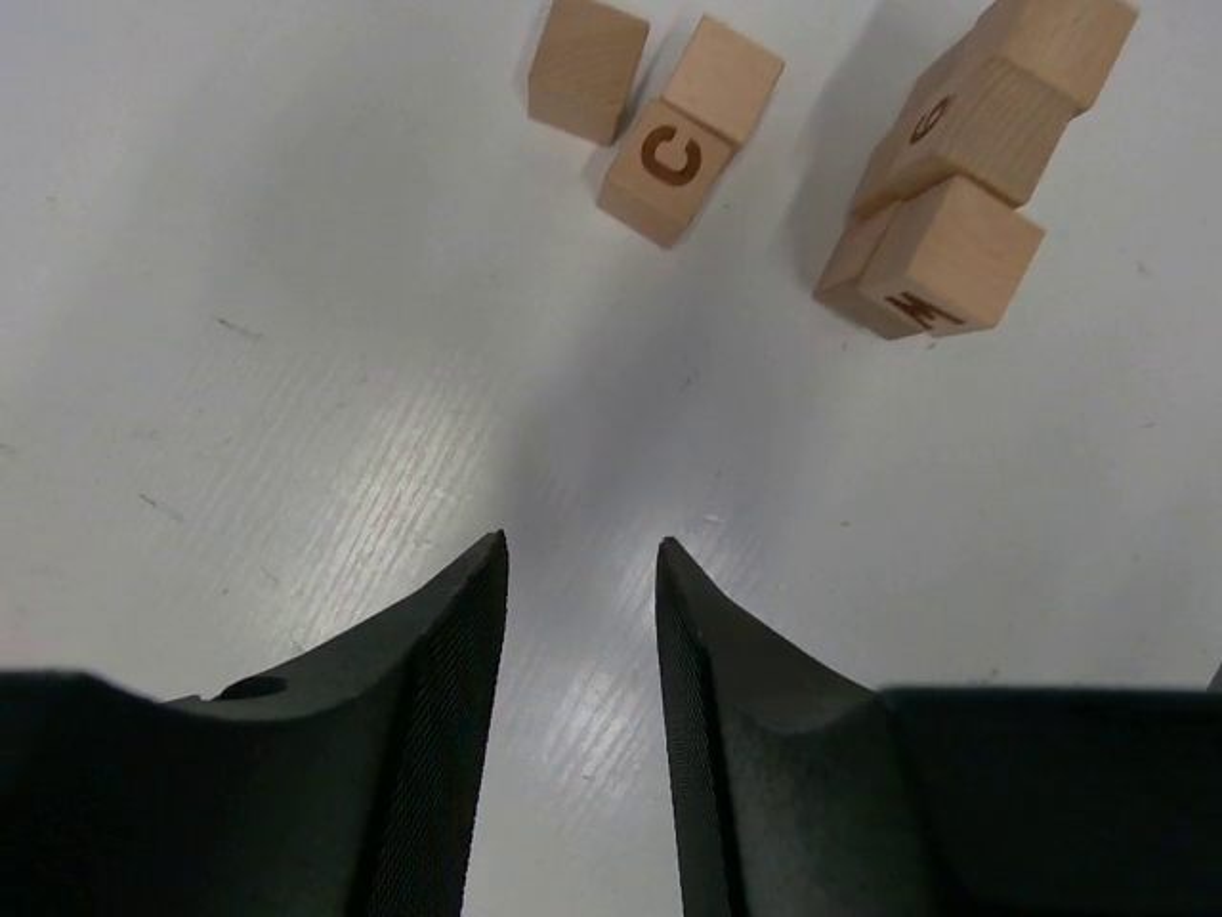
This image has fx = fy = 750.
1. please estimate depth for the plain light-tan wooden cube @ (948, 266)
Say it as you would aloud.
nineteen centimetres
2. Is the plain light-tan wooden cube @ (948, 266)'s width bigger than 2 centimetres? Write 1 for yes and 0 for no.
1
